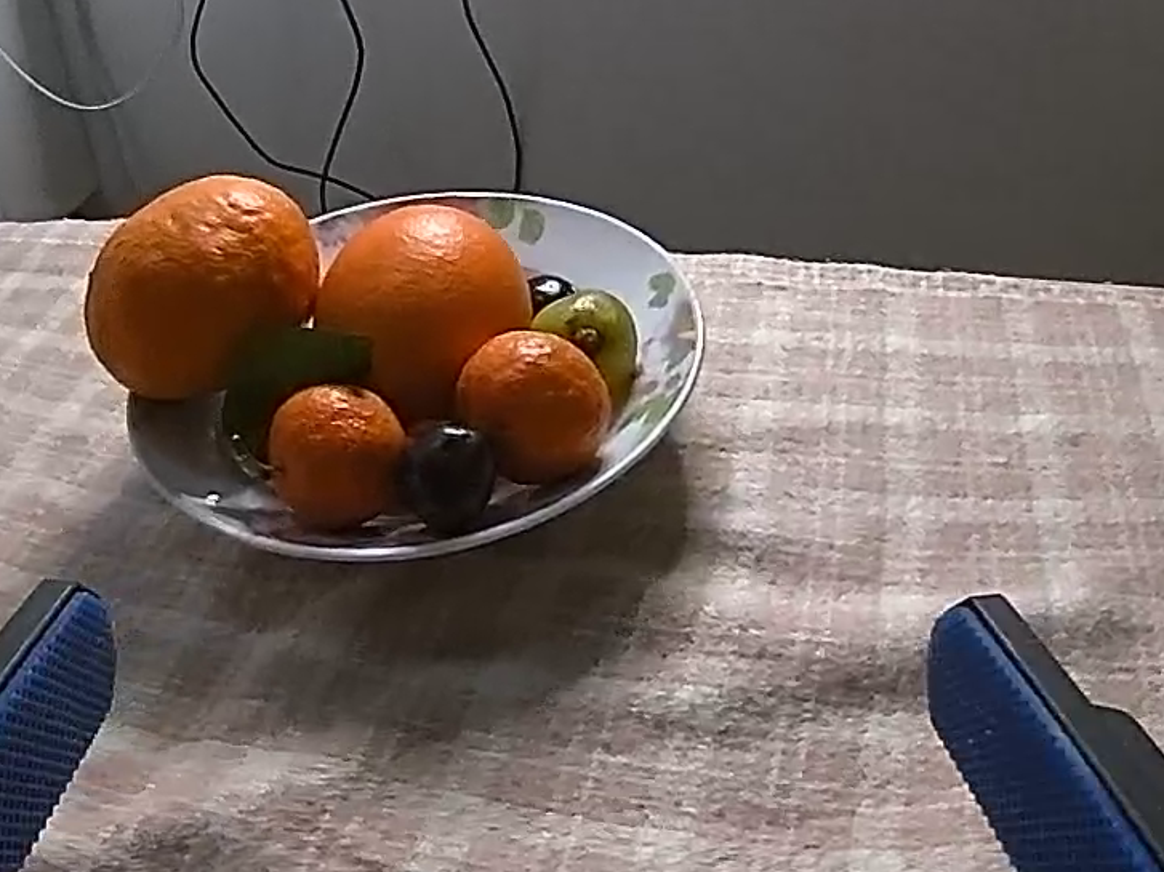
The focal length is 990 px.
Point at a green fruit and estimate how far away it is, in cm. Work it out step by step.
Location: (591, 320)
Edges: (562, 299), (636, 372)
Size in pixels = √((636 - 562)² + (372 - 299)²) = 104 px
Real size ≈ 3.0 cm
Distance = focal length · real size / size in pixels = 990 · 3.0 / 104 = 28.6 cm
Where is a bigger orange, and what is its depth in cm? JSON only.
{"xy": [218, 263], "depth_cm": 25.6}
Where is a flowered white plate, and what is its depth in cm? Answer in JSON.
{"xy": [565, 240], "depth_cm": 34.9}
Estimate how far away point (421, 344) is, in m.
0.26
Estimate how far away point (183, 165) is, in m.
0.77
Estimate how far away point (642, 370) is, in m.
0.29
